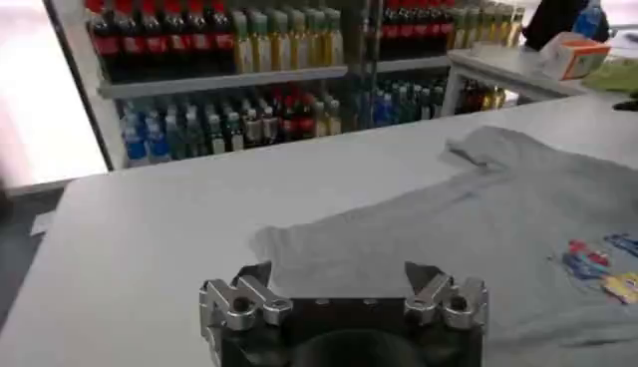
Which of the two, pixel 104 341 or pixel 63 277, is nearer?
pixel 104 341

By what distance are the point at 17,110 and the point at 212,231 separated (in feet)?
5.70

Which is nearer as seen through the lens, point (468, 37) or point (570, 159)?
point (570, 159)

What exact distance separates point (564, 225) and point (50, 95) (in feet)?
6.46

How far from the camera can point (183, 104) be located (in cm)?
131.4

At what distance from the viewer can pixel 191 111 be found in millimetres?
1239

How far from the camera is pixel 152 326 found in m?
0.28

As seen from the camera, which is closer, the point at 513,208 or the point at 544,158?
the point at 513,208

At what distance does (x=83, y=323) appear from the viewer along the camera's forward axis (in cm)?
27.7

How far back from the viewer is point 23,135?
5.107 ft

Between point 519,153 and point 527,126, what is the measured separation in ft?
0.50

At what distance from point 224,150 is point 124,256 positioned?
1.02m

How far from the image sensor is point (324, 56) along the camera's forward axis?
1.30 meters

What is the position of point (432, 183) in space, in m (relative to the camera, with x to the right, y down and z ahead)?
(0.162, -0.007, 0.475)

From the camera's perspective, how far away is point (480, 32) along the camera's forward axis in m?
1.52

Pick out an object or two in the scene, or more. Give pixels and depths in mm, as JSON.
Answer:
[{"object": "shirt", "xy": [478, 224], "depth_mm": 394}]

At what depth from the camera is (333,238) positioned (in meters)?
0.37

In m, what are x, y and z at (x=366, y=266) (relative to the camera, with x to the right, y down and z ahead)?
(0.047, 0.081, 0.337)
